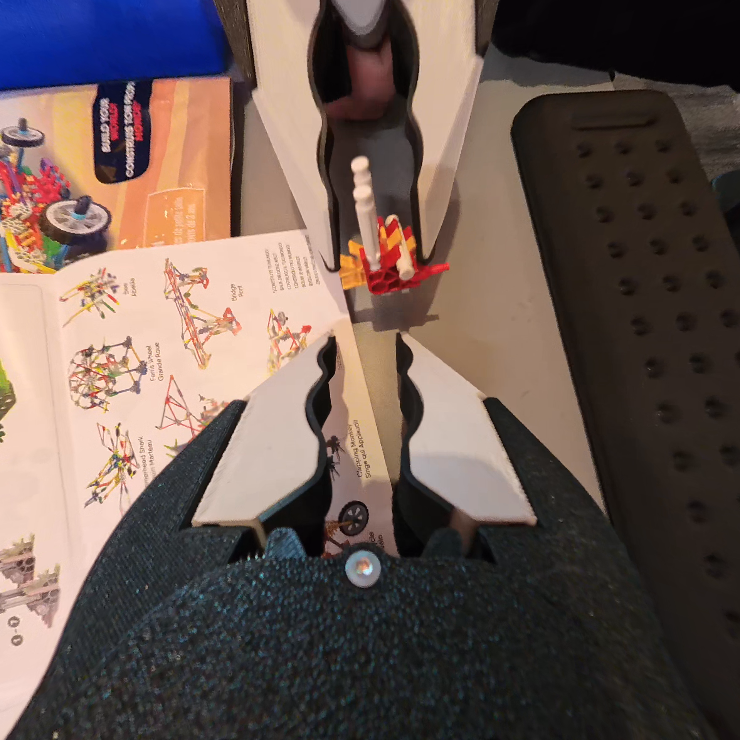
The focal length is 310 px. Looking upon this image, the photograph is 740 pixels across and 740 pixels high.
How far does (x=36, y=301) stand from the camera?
15.3cm

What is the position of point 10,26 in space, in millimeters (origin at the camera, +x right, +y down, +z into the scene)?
(-194, -186, 168)

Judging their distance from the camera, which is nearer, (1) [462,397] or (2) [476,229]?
(1) [462,397]

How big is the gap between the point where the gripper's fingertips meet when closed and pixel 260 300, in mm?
60

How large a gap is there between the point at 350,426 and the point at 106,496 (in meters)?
0.112

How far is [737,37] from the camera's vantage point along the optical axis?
19.3 cm

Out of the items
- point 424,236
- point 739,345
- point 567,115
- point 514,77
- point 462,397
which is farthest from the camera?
point 514,77

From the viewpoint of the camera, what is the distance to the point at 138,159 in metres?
0.176

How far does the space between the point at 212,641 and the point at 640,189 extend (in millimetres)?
256

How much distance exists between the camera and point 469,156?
0.646ft

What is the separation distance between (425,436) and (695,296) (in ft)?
0.587

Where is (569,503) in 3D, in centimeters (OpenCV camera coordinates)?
(4.2, 2.8, 6.5)

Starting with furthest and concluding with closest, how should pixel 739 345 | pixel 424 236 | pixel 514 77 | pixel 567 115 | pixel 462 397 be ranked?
pixel 514 77
pixel 567 115
pixel 739 345
pixel 424 236
pixel 462 397

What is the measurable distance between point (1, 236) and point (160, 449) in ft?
0.517

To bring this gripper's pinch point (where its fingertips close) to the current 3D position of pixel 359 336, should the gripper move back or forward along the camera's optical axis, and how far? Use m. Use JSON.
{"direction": "forward", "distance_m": 0.019}

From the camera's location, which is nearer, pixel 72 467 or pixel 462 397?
pixel 462 397

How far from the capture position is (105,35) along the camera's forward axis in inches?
6.97

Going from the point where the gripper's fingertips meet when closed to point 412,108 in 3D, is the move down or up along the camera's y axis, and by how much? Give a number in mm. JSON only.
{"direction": "up", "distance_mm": 74}

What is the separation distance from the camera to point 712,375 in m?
0.150

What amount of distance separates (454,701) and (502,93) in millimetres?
293

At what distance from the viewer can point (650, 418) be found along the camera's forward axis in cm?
14.6

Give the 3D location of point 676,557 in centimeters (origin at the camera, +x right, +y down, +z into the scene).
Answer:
(13.3, 8.1, 13.4)

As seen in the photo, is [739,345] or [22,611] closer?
[22,611]

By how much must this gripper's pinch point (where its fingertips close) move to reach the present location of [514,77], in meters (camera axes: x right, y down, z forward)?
(0.098, -0.183, 0.059)

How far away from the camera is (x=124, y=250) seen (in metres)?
0.155

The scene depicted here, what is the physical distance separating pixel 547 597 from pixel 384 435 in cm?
11.1

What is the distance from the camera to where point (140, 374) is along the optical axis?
0.146 metres
